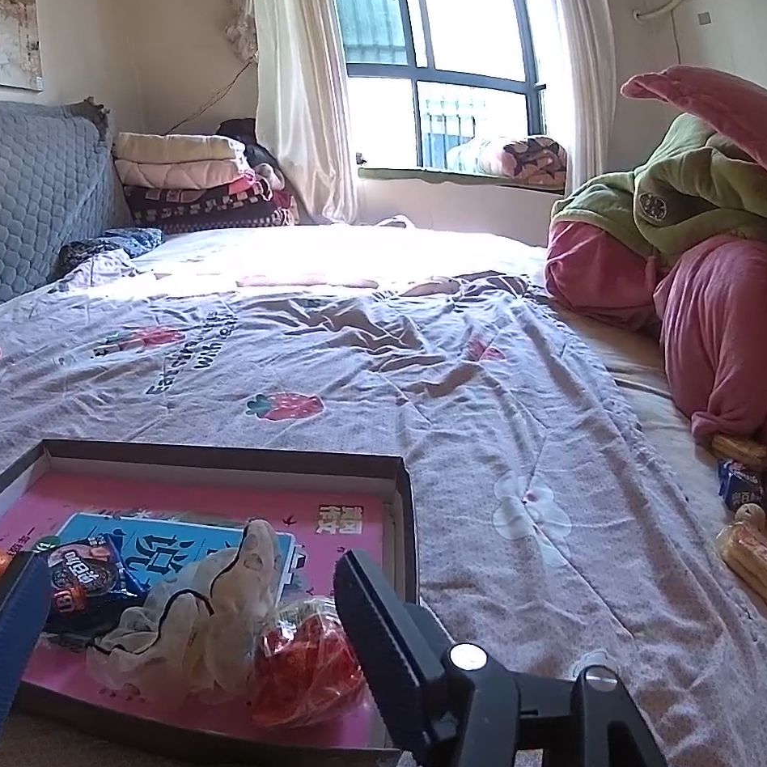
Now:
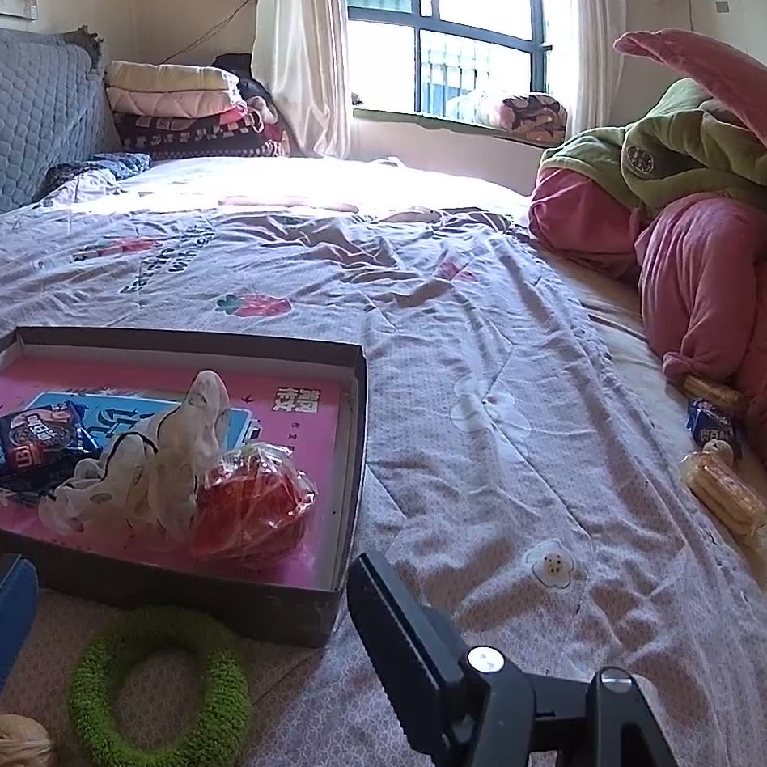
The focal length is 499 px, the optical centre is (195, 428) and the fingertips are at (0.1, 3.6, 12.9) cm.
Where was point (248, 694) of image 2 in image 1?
out of view
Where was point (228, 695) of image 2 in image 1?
out of view
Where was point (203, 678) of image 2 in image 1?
out of view
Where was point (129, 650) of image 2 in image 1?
out of view
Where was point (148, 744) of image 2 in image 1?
out of view
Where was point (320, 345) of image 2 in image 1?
[361, 459]
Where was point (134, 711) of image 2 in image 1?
out of view
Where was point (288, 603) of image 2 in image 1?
[350, 761]
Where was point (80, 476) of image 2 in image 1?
[128, 627]
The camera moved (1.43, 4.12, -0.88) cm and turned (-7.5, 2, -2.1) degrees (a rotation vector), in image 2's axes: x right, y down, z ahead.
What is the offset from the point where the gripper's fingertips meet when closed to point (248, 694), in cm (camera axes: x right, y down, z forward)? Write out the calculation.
Match in image 1: out of view, so can't triangulate
Depth by eye ≈ 15.6 cm
Right of the camera ≈ 1.9 cm
Down from the camera ≈ 9.3 cm
Offset = (right, down, depth) − fingertips = (1.9, 9.3, 15.6) − (0.1, 3.6, 12.9) = (1.8, 5.7, 2.7) cm
Would the fingertips close on that exact spot? no
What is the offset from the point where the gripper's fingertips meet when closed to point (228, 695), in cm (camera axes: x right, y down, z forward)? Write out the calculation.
Match in image 1: out of view, so can't triangulate
Depth by eye ≈ 15.2 cm
Right of the camera ≈ 1.1 cm
Down from the camera ≈ 9.1 cm
Offset = (right, down, depth) − fingertips = (1.1, 9.1, 15.2) − (0.1, 3.6, 12.9) = (1.0, 5.5, 2.3) cm
Would the fingertips close on that exact spot? no
